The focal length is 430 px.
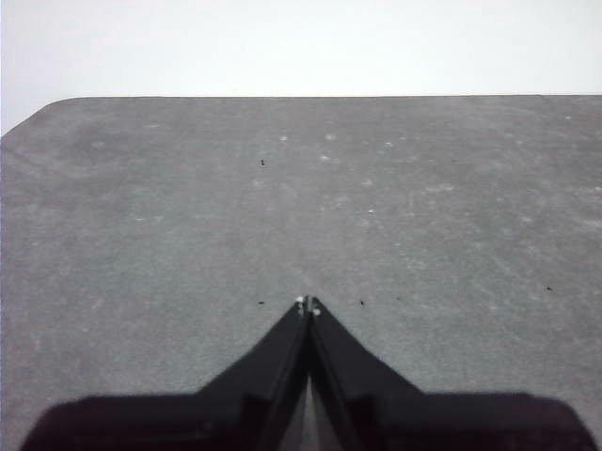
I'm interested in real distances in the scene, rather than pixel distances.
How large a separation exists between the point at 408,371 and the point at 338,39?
0.605 meters

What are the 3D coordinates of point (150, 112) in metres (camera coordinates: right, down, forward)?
(-0.243, -0.177, 0.664)

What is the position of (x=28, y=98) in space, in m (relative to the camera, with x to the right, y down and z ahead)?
(-0.473, -0.217, 0.725)

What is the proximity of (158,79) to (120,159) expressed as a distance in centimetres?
27.2

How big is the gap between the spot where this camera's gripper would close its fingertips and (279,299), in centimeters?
18.3

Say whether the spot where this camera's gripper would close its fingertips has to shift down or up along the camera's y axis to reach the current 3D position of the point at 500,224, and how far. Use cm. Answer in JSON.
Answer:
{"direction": "up", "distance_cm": 2.9}

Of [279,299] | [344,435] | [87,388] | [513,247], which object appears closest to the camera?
[344,435]

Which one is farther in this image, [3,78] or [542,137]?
[3,78]

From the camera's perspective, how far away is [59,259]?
0.346m

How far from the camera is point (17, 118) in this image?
2.423 ft

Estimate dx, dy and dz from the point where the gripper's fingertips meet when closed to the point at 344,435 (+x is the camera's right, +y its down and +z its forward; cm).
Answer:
(0.7, 1.1, -5.6)

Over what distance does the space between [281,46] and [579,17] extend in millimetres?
505

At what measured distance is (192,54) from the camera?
2.332 feet

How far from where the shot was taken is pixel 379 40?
72.0cm

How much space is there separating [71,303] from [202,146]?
11.69 inches

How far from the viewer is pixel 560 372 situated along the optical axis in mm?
263

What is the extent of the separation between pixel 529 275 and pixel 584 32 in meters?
0.618

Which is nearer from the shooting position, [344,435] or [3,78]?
[344,435]

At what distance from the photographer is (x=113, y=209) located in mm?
414

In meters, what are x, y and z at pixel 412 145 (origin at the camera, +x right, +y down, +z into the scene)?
(0.139, -0.109, 0.571)

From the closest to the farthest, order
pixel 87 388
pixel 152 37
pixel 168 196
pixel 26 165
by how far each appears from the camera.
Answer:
1. pixel 87 388
2. pixel 168 196
3. pixel 26 165
4. pixel 152 37

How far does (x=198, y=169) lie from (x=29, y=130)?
11.17 inches

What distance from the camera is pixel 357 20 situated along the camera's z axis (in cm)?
70.1

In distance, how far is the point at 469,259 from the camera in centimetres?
35.8

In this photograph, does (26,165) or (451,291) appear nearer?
(451,291)

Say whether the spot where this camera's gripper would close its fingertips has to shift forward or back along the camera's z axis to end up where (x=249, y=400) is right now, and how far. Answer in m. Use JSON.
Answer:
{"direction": "back", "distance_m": 0.074}

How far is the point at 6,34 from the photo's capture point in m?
0.675
